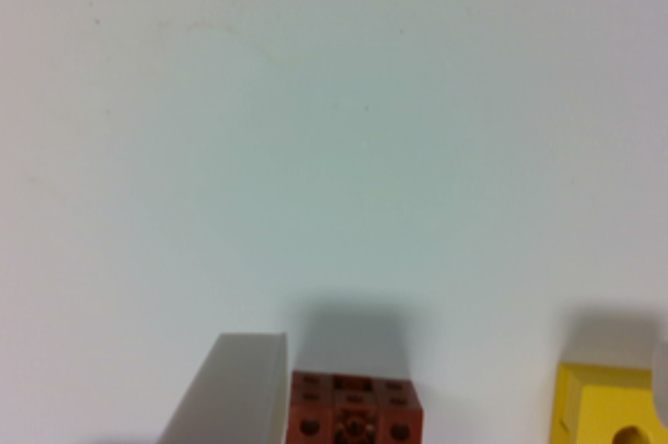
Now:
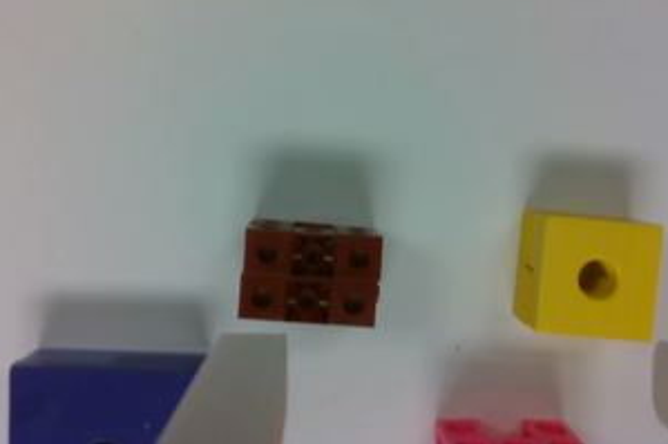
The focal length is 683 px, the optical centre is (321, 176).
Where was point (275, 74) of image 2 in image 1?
[314, 231]
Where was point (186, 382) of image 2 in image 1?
out of view
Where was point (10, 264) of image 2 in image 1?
[57, 416]
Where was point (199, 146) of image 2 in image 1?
[240, 300]
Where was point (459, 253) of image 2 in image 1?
[493, 404]
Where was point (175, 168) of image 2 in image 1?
[216, 322]
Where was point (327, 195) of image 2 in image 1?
[364, 347]
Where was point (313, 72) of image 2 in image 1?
[351, 228]
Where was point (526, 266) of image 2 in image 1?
[560, 423]
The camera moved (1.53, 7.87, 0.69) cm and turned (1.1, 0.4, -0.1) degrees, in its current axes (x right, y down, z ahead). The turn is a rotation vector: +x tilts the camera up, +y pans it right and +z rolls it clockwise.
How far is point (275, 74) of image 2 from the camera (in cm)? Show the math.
In image 1: (314, 231)
Lens distortion: small
Without the rotation = (314, 231) rotated by (-1.1, -0.4, 0.1) degrees = (309, 244)
Disparity in y = 244 - 74 = 170 px
Pixels from centre = 244 - 176 = 68 px
Depth = (focal length · move down - pixels from centre · move ahead) / disparity = (683 · 7.87 - 68 · 0.69) / 170 = (5375.21 - 46.92) / 170 = 5328.29 / 170 = 31.3 cm
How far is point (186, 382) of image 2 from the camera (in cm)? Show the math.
In image 1: out of view, so can't triangulate
Estimated depth ≈ 29.0 cm
